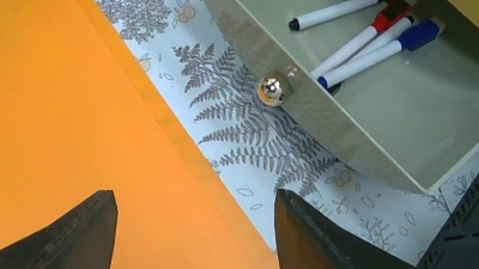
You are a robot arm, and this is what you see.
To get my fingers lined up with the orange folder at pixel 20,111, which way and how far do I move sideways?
Left: 0.135m.
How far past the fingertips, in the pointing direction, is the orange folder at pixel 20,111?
About 0.166m.
